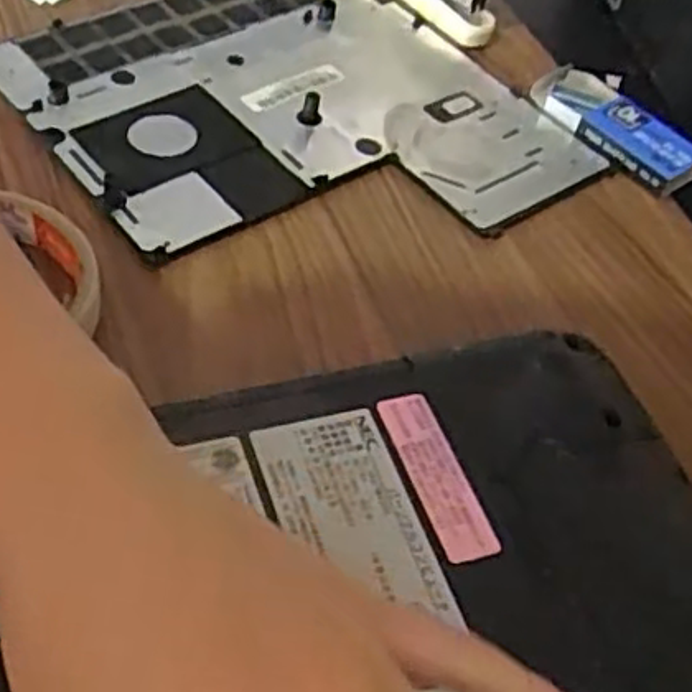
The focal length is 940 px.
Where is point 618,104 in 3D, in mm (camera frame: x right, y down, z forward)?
(125, -112, 457)

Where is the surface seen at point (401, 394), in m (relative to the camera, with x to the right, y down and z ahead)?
(0.017, 0.016, 0.302)

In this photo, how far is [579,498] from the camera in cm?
29.0

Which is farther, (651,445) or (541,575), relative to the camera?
(651,445)

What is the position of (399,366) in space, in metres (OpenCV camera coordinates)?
(0.017, 0.007, 0.310)

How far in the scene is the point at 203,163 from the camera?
404 millimetres

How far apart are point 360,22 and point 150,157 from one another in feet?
0.514

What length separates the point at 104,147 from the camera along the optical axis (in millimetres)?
399

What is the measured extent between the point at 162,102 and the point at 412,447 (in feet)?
0.730

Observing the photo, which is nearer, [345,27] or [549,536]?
[549,536]

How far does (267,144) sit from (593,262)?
14.8 cm

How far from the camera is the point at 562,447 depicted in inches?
11.84

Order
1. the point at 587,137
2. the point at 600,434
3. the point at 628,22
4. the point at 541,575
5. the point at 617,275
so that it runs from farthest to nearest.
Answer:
the point at 628,22, the point at 587,137, the point at 617,275, the point at 600,434, the point at 541,575

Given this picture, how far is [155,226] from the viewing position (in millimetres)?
374

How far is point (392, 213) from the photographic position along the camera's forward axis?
41.0 cm

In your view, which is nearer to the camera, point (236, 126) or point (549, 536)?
point (549, 536)

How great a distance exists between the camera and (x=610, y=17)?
21.15 inches

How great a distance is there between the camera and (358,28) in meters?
0.490

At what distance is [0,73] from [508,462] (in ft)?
0.947

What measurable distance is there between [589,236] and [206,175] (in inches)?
6.50

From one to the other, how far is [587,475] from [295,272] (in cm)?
14.6

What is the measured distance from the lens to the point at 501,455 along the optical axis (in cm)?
29.5

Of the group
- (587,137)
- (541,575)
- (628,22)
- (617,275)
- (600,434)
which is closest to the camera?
(541,575)
